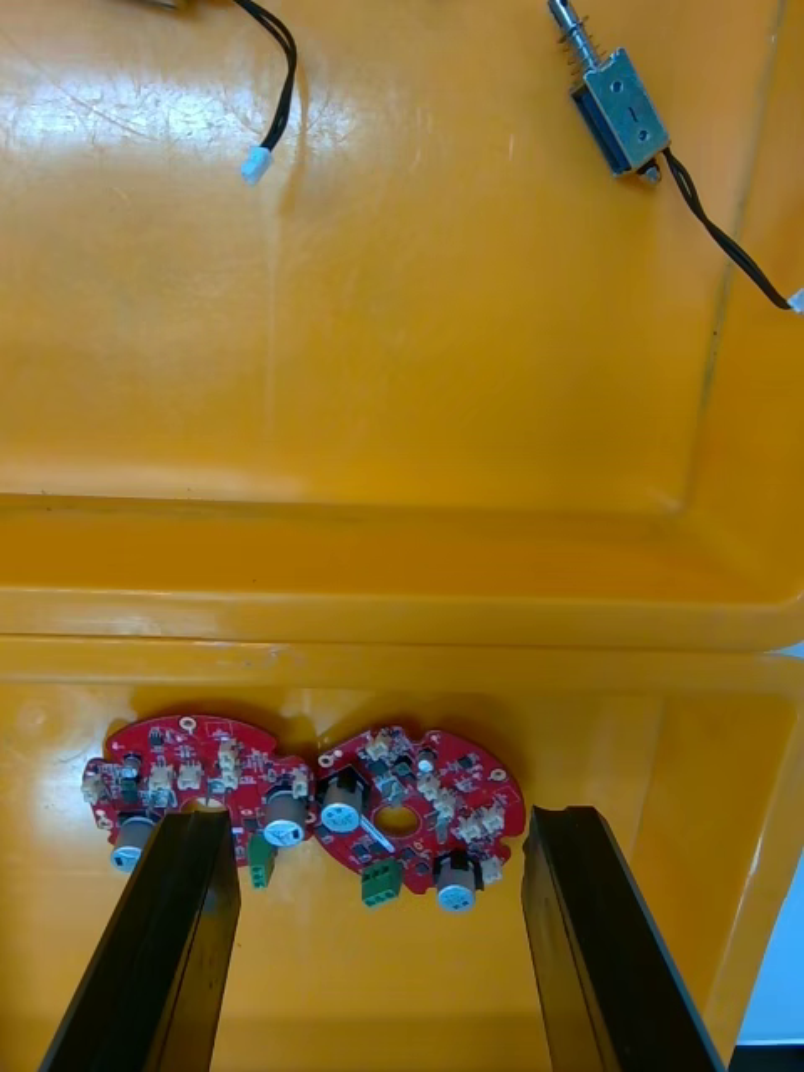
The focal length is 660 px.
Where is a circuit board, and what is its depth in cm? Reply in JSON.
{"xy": [151, 767], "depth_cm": 25.5}
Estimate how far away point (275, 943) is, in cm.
30.6
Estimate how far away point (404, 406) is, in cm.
22.8
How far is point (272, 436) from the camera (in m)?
0.229
